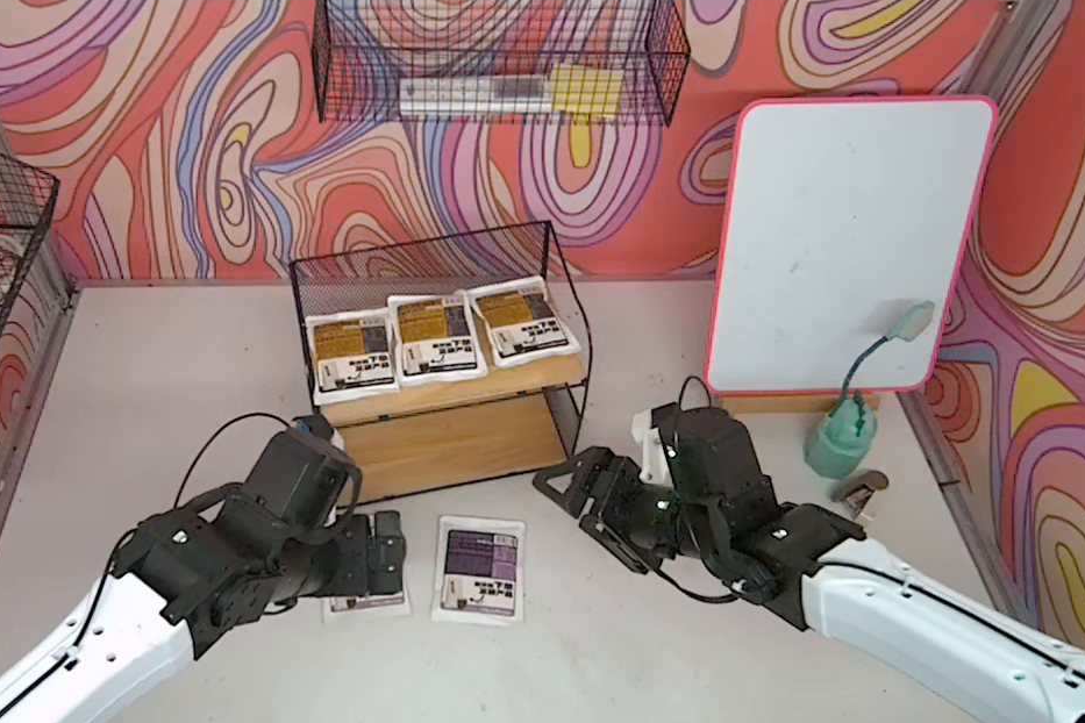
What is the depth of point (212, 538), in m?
0.56
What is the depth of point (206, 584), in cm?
51.2
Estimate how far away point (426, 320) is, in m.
0.94
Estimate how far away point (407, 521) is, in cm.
99.6
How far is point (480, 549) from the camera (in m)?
0.95
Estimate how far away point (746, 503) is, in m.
0.65
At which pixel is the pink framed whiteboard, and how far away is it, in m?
(825, 238), 0.963 m
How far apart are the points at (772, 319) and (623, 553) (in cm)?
39.9
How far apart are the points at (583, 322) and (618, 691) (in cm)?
37.9
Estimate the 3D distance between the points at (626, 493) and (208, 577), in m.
0.39
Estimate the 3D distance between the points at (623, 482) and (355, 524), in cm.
24.0
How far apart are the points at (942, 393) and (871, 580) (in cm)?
69.4
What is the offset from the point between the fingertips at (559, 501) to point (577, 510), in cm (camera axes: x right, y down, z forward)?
0.2, -0.6, -9.0
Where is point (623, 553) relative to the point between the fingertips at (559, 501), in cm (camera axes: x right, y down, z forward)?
4.6, 3.5, -7.6
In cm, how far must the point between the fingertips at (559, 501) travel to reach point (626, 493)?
10.3
